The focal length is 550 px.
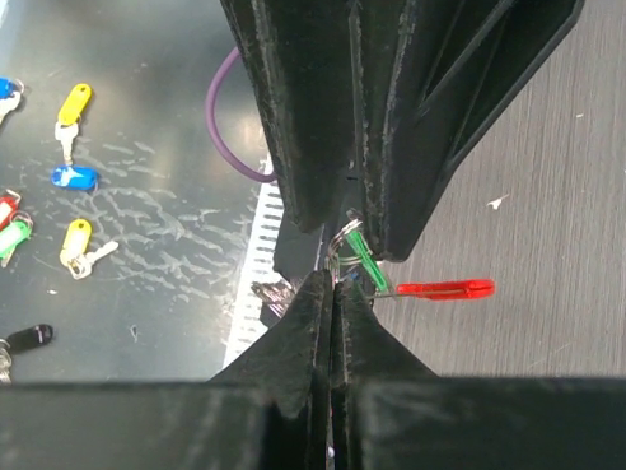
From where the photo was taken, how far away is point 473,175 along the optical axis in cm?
52.3

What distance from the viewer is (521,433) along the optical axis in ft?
0.106

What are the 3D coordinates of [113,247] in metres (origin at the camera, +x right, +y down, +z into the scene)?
(-0.197, 0.012, 0.560)

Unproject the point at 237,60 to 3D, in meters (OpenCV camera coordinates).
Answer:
(-0.078, -0.183, 0.576)

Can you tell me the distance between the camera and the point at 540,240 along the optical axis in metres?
0.504

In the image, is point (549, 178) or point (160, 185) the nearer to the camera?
point (549, 178)

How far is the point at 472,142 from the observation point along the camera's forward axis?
13.7 centimetres

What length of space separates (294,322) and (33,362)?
532mm

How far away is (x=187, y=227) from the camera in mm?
554

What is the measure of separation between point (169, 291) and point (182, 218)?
72mm

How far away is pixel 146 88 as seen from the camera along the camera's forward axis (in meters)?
0.585

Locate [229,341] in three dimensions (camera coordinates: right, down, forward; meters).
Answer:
(-0.078, 0.101, 0.529)

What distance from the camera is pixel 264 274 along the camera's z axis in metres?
0.535

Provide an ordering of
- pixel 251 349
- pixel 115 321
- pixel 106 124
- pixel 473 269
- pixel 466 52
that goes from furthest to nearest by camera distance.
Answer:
pixel 106 124 → pixel 115 321 → pixel 473 269 → pixel 466 52 → pixel 251 349

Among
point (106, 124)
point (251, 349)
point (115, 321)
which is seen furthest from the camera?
point (106, 124)

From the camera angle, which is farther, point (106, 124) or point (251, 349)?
point (106, 124)

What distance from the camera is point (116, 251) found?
0.560 m

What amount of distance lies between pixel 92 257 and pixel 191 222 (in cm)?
10.5

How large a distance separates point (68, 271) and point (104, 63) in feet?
0.738

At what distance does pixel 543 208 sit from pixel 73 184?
1.529 ft

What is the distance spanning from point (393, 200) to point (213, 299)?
43.4cm

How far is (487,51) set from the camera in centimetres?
13.3

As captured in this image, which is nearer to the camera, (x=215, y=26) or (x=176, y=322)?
(x=176, y=322)
